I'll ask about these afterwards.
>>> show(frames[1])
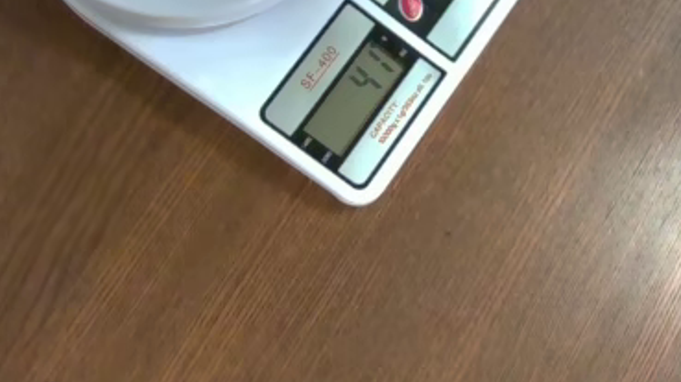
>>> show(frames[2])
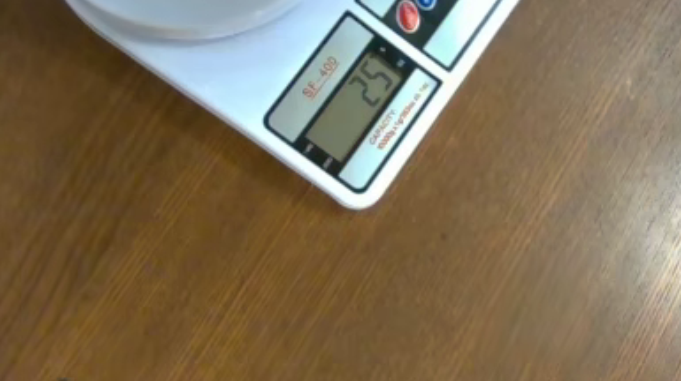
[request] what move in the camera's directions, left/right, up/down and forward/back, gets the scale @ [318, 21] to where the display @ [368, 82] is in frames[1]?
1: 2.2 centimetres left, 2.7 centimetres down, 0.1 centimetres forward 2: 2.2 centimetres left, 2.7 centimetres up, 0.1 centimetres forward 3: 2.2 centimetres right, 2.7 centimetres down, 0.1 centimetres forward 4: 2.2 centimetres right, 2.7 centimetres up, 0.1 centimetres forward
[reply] 3
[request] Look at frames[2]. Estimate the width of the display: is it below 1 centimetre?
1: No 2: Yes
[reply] 1
